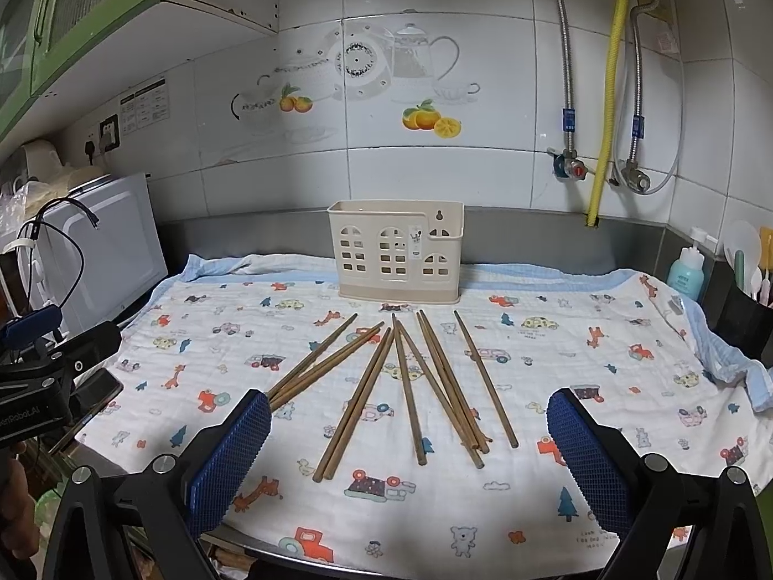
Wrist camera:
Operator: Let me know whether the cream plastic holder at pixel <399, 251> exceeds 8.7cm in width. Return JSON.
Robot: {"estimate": true}
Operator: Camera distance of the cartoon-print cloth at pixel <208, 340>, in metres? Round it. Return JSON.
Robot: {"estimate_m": 0.43}
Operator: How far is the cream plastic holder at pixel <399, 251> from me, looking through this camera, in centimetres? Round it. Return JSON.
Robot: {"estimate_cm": 48}
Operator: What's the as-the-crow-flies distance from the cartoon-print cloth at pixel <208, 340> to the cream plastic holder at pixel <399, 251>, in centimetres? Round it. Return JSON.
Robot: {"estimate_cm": 31}
